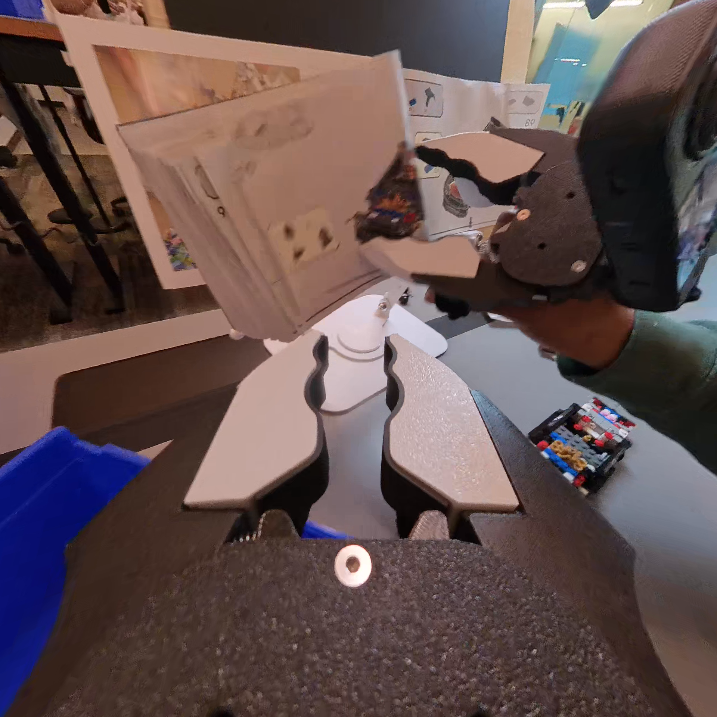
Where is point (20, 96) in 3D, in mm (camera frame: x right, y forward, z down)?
(-1195, 1063, -927)

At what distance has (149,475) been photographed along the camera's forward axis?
0.218 ft

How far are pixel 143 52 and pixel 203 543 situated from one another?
0.222m

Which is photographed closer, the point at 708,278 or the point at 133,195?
the point at 133,195

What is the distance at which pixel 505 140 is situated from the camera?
0.606ft

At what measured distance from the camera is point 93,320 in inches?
55.43

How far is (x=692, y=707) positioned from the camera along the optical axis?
19.9cm

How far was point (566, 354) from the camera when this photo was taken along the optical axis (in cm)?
20.7

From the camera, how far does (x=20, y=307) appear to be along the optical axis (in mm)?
1416

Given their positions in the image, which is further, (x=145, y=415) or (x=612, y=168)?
(x=145, y=415)

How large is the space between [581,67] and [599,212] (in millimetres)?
7141

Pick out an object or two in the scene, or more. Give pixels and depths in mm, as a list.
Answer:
- instruction booklet (295, 217): 190 mm

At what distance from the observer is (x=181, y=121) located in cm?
16.0

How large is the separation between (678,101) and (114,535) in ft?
0.505

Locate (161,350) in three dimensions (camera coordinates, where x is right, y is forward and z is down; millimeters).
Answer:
(-245, 375, -10)

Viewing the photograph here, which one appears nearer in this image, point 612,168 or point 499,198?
point 612,168

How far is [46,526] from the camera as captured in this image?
7.46 inches

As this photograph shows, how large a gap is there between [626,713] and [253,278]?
205mm
